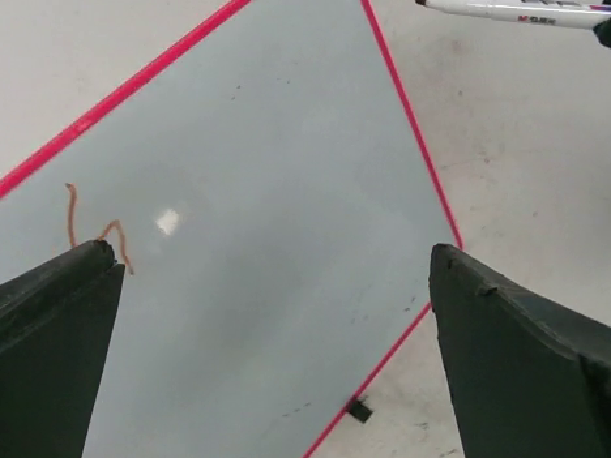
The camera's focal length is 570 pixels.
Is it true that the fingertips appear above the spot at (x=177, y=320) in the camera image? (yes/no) yes
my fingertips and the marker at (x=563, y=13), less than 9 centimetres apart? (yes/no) no
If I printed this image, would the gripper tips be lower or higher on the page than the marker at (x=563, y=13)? lower
